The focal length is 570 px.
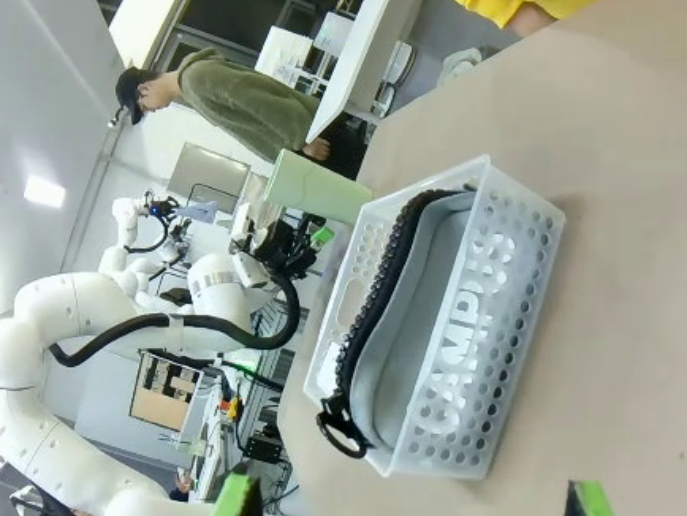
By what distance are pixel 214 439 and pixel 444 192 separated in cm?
225.1

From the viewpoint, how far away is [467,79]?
0.67 metres

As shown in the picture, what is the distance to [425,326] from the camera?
0.39 metres

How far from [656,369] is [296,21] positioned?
18.801 ft

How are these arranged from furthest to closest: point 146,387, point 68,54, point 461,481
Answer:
point 68,54
point 146,387
point 461,481

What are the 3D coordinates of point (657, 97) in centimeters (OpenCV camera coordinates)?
(19.6, -10.7, 31.6)

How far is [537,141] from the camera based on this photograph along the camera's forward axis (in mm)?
452

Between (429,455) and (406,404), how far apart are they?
0.04 metres

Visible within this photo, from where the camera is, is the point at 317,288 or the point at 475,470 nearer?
the point at 475,470

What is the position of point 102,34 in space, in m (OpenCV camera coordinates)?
(-1.829, -1.721, 3.864)

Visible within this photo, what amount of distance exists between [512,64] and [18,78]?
3189mm

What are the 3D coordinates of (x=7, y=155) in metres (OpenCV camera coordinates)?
(-2.073, -0.669, 3.085)

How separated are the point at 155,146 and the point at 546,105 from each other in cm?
528.8

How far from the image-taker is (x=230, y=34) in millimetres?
5337

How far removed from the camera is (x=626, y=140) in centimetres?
33.6

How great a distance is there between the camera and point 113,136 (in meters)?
5.17

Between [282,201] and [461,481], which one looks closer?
[461,481]

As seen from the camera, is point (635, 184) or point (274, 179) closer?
point (635, 184)

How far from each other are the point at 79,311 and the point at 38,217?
3.70m

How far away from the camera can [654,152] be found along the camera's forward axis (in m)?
0.31

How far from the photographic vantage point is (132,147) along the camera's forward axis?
5248mm

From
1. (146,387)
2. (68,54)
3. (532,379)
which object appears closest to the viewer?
(532,379)

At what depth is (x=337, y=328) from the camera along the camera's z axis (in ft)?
2.00
